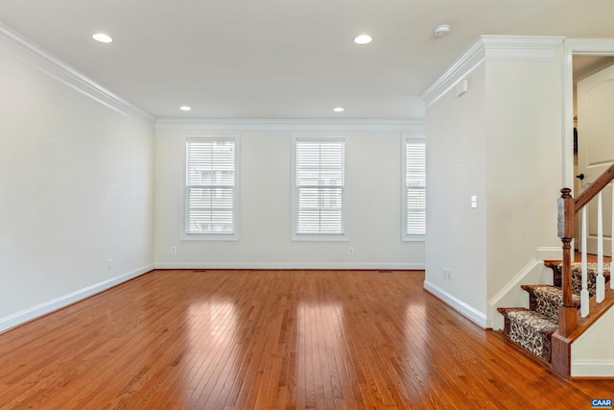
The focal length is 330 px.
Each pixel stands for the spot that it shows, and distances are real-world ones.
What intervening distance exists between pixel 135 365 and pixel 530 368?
9.70 ft

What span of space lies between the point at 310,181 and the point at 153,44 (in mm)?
3700

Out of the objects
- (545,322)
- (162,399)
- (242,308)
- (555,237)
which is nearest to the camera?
(162,399)

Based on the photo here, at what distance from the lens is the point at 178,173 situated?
6.41 metres

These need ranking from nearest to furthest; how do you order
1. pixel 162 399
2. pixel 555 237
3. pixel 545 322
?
pixel 162 399
pixel 545 322
pixel 555 237

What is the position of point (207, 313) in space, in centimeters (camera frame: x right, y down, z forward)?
(-112, 123, 369)

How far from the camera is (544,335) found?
2.54m

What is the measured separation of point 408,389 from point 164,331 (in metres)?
2.27

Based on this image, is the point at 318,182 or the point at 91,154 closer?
the point at 91,154

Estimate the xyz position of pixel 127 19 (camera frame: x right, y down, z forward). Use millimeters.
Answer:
(-1603, -1650, 2904)

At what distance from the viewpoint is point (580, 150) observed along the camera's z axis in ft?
13.0

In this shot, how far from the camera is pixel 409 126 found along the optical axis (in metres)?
6.41

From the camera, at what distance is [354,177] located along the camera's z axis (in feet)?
21.1

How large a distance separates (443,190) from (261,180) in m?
3.44

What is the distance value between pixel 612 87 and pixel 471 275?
2546 millimetres

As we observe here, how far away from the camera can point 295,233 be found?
6395 millimetres

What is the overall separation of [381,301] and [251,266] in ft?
9.70

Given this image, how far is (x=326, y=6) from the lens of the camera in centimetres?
271

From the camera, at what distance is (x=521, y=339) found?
9.23 ft

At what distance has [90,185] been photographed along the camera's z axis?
4.45 meters

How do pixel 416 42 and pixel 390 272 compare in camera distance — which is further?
pixel 390 272

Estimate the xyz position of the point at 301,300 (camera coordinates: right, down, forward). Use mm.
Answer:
(-69, 1237, 4246)

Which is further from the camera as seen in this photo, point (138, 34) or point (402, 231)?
point (402, 231)
